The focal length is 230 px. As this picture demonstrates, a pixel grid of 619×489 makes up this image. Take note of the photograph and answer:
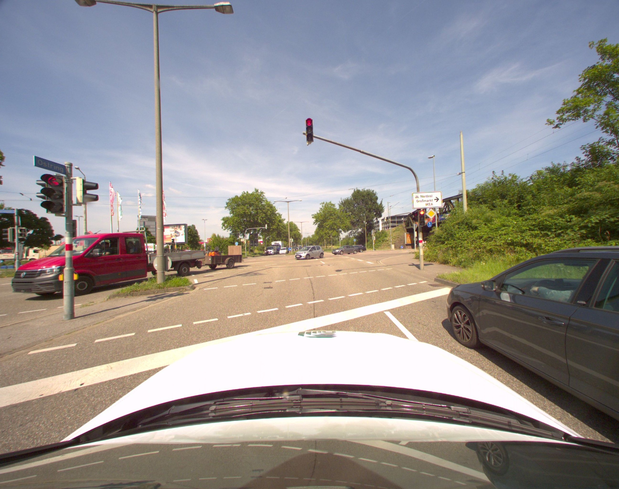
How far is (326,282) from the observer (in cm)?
915

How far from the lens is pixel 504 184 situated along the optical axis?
18948mm

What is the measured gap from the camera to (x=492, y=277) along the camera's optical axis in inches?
116

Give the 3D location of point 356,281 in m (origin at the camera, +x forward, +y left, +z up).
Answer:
(9.38, -1.74, -1.52)

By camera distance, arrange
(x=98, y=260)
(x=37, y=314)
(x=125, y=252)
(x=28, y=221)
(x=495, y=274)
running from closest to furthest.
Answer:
(x=495, y=274) < (x=37, y=314) < (x=98, y=260) < (x=125, y=252) < (x=28, y=221)

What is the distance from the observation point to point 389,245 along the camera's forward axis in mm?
56885

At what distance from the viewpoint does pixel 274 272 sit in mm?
13005

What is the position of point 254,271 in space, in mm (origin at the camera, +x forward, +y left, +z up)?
(13648, 3482, -1669)

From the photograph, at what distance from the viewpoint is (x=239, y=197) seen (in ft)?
147

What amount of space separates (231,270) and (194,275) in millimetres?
2369

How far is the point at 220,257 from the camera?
1557 centimetres

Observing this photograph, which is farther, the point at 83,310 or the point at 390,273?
the point at 390,273

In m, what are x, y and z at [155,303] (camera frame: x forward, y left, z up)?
(6.41, 4.37, -1.64)

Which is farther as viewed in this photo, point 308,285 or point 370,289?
point 308,285

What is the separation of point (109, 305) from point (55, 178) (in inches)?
133

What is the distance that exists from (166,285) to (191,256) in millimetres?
5274

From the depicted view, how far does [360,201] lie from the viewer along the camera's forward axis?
209 feet

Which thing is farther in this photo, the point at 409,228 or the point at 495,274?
the point at 409,228

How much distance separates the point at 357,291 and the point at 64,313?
762cm

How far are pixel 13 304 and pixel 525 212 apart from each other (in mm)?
25223

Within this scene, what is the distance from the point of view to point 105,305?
21.0ft

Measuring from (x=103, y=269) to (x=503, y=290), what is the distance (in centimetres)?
1197

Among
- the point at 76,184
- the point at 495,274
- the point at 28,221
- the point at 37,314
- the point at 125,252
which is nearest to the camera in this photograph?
the point at 495,274
